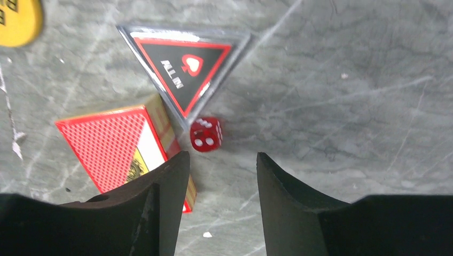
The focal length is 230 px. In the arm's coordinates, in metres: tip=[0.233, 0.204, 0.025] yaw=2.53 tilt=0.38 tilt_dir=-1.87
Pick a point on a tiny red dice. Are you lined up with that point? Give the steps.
Tiny red dice: pixel (207, 137)
Going straight down, the gripper lands at: (225, 141)
Error right in the image ≈ -0.009 m
Error up in the image ≈ 0.013 m
Image right, in the arm's axes = (cos(yaw), sin(yaw)) = (cos(2.53), sin(2.53)) = (-0.819, 0.574)
Image up, in the arm's axes = (-sin(yaw), cos(yaw)) = (-0.574, -0.819)
Move = error right * image right + error up * image up = -0.009 * (-0.819, 0.574) + 0.013 * (-0.574, -0.819) = (0.000, -0.016) m
Target = tip + move = (0.233, 0.204) + (0.000, -0.016) = (0.233, 0.188) m
Distance to move = sqrt(0.000^2 + (-0.016)^2) = 0.016 m
Lined up (within 0.02 m)? 0.016 < 0.02, so yes
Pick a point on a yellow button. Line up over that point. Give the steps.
Yellow button: pixel (21, 12)
Going straight down, the gripper lands at: (225, 141)
Error right in the image ≈ -0.112 m
Error up in the image ≈ 0.083 m
Image right, in the arm's axes = (cos(yaw), sin(yaw)) = (cos(2.53), sin(2.53)) = (-0.819, 0.574)
Image up, in the arm's axes = (-sin(yaw), cos(yaw)) = (-0.574, -0.819)
Move = error right * image right + error up * image up = -0.112 * (-0.819, 0.574) + 0.083 * (-0.574, -0.819) = (0.044, -0.132) m
Target = tip + move = (0.233, 0.204) + (0.044, -0.132) = (0.277, 0.072) m
Distance to move = sqrt(0.044^2 + (-0.132)^2) = 0.139 m
Already lined up (within 0.02 m)? 0.139 >= 0.02, so no
